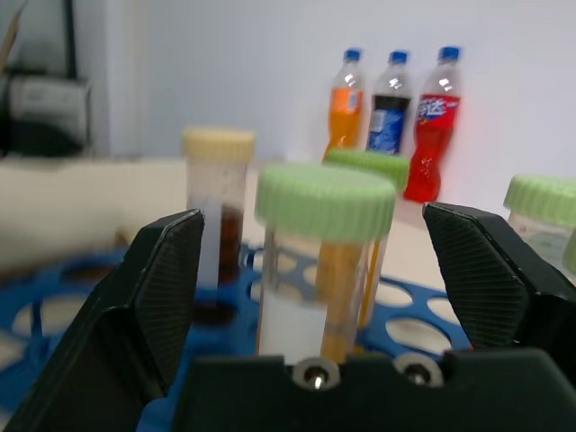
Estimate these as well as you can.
which of pixel (112,393) and pixel (374,336) does the camera see from farther away
A: pixel (112,393)
B: pixel (374,336)
B
Which is closer: pixel (417,67), pixel (339,328)?
A: pixel (417,67)
B: pixel (339,328)
B
Is it the case that pixel (553,220) lies farther from the camera than pixel (471,293)?
A: Yes
B: No
A
Between pixel (417,67) and pixel (112,393), how far is it?
A: 979 millimeters
B: 471 millimeters
C: 679 millimeters
C
Between pixel (339,328) and pixel (471,293), what's the distance?
A: 17 millimeters
B: 33 millimeters
B
how far between pixel (553,220) and pixel (374,336)
A: 82 millimeters
B: 154 millimeters
A
